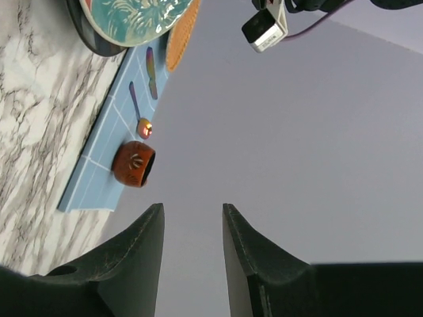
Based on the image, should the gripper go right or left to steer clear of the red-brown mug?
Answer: right
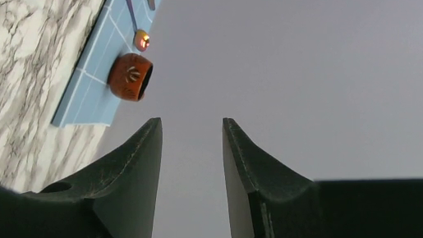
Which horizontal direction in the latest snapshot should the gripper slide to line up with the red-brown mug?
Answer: left
